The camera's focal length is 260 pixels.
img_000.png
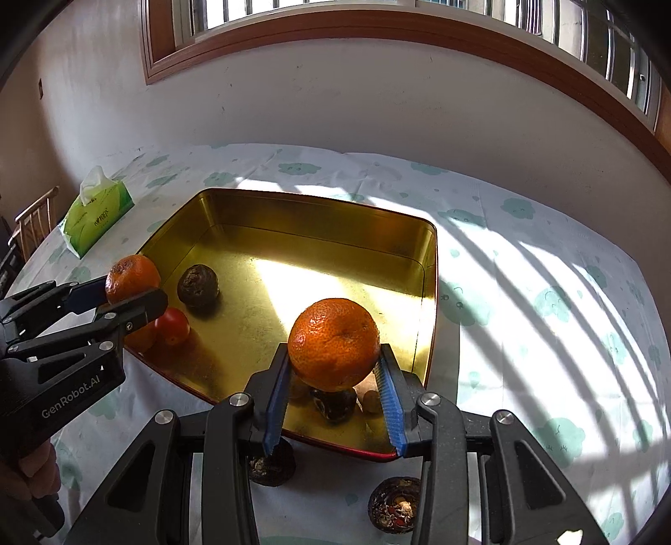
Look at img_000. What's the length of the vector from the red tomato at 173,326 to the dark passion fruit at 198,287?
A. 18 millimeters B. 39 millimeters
B
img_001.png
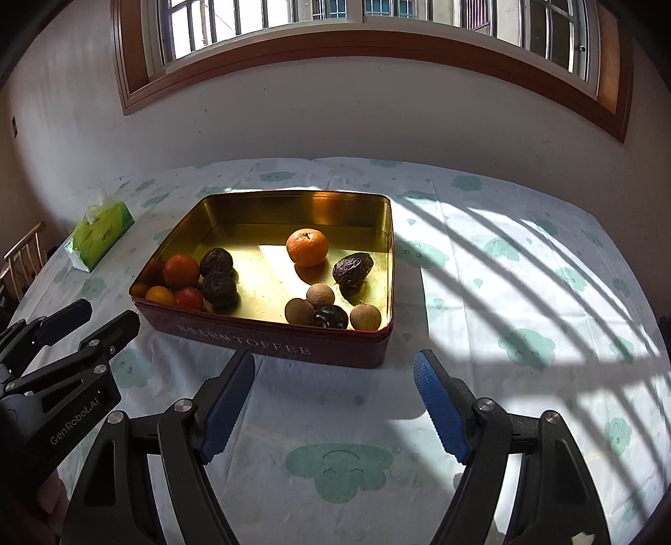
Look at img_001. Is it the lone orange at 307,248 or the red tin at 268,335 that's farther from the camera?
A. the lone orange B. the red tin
A
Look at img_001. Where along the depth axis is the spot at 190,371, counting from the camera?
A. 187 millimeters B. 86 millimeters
A
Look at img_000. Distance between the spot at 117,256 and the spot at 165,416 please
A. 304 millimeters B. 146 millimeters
A
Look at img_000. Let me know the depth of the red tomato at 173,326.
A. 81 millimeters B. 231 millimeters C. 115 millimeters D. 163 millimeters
D
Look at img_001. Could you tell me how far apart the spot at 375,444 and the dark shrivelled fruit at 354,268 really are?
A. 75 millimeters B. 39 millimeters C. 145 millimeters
C
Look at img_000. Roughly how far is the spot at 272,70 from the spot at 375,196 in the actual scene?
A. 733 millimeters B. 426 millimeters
B
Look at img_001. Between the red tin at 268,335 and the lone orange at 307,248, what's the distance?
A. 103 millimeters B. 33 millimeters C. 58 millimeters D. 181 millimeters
A
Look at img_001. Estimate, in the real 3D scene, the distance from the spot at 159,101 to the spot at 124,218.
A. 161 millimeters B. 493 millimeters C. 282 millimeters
B
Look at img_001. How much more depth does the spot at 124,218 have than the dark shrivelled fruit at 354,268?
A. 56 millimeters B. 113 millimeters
B
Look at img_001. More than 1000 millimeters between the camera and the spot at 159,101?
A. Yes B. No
B
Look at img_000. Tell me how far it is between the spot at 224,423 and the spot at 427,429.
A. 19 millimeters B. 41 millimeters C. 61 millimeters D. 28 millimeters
C
